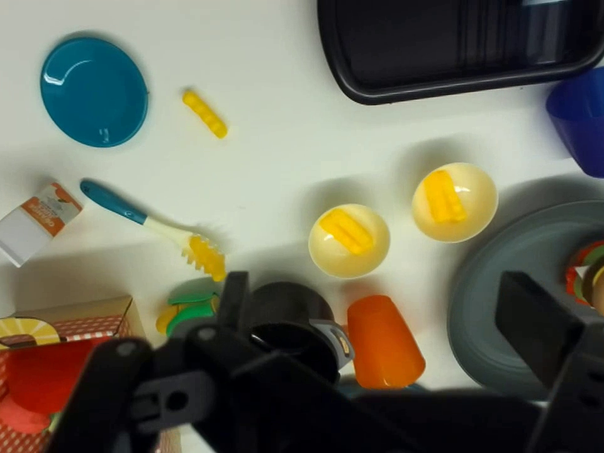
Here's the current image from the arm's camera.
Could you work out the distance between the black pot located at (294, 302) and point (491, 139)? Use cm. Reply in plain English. That's roughly 25.3 centimetres.
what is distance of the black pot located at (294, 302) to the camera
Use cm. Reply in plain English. About 46.8 centimetres from the camera.
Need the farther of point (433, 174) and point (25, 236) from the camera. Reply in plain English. The more distant is point (433, 174).
